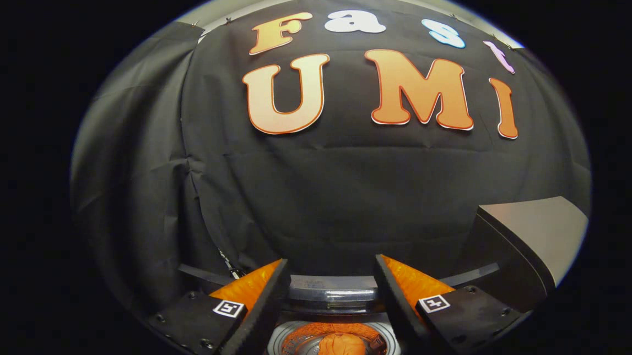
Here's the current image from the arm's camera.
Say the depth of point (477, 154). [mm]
429

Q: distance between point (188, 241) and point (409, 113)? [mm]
1029

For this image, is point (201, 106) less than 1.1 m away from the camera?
yes

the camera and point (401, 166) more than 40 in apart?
no

